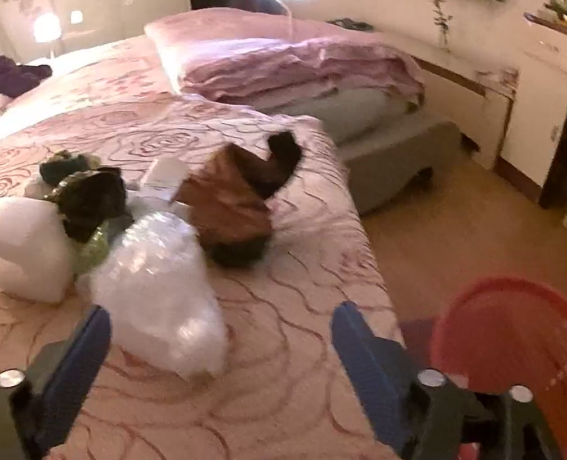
Find the depth of the surface at 473,88. Roughly is fine. Don't use digits. Answer: one hundred forty-one centimetres
Please determine how far apart the surface at 302,411 and the surface at 473,88 are. Roughly is fine. Don't use digits. Answer: one hundred seventy-four centimetres
How much distance separates the camera from the surface at 56,348? Roughly is fine. Don't use digits. Answer: seven centimetres
Next, the distance between the surface at 181,268 and the surface at 56,348. Roughly is fine. Don't use digits. Answer: eight centimetres
For the log: distance between the surface at 92,51 and the surface at 330,12? Roughly is fine. Don't use digits. Answer: two hundred twelve centimetres
Is distance camera to the surface at 330,12 smaller than 380 centimetres? (yes/no) Answer: yes
